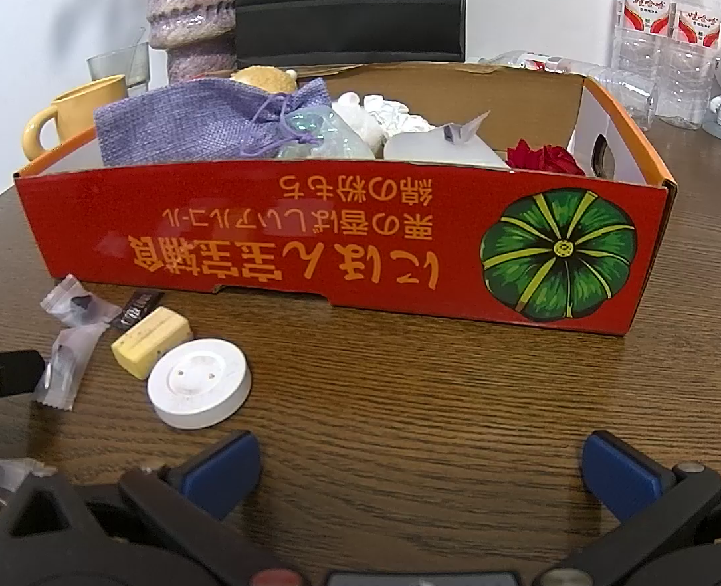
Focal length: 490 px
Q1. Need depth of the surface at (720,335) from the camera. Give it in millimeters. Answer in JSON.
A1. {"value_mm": 183}

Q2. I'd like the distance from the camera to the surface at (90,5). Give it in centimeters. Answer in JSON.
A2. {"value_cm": 63.1}

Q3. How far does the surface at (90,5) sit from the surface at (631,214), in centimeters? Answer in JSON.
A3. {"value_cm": 86.1}

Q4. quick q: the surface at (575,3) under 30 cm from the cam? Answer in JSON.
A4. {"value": false}

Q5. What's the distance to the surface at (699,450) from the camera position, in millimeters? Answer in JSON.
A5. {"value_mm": 137}

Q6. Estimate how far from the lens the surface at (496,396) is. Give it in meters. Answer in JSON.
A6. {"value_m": 0.170}

